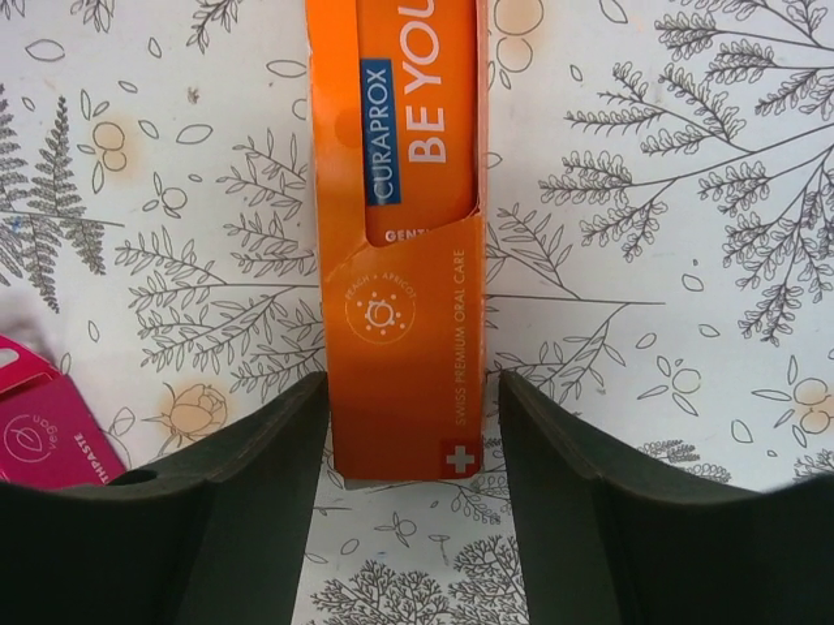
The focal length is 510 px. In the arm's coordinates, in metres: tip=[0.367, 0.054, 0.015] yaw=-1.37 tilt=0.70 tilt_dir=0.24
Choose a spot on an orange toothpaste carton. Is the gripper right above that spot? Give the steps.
Orange toothpaste carton: pixel (398, 65)
Spot straight below the gripper: (412, 384)
Gap right in the picture ≈ -0.002 m
Gap up in the picture ≈ 0.082 m
Picture right, in the arm's axes = (cos(yaw), sin(yaw)) = (cos(-1.37), sin(-1.37)) = (0.199, -0.980)
Picture up, in the arm's axes = (-sin(yaw), cos(yaw)) = (0.980, 0.199)
Move = gap right * picture right + gap up * picture up = -0.002 * (0.199, -0.980) + 0.082 * (0.980, 0.199) = (0.080, 0.018) m
Target = tip + move = (0.367, 0.054) + (0.080, 0.018) = (0.447, 0.072) m
Length of the move = sqrt(0.080^2 + 0.018^2) = 0.082 m
Lined up (within 0.02 m)? 0.082 >= 0.02, so no
